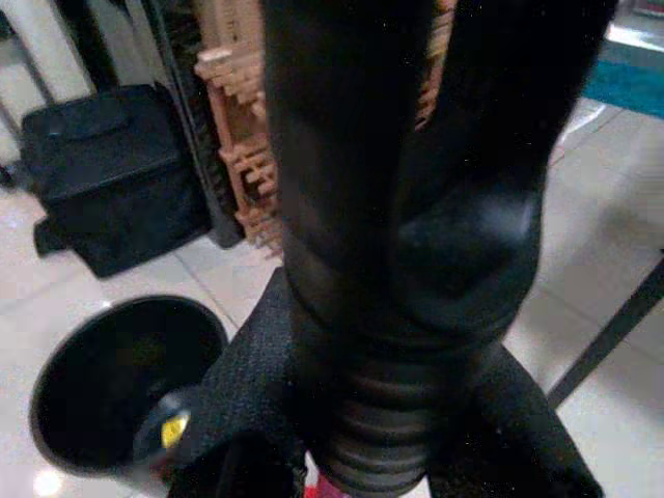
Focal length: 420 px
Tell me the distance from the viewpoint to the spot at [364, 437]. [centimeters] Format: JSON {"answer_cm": 6.2}
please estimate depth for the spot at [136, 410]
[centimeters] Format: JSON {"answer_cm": 73.6}
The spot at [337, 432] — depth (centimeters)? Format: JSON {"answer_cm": 6.3}
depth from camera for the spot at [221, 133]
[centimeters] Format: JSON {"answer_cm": 85.0}
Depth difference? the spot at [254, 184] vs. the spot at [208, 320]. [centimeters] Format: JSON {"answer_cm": 36.0}
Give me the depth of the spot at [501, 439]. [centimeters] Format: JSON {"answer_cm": 5.9}
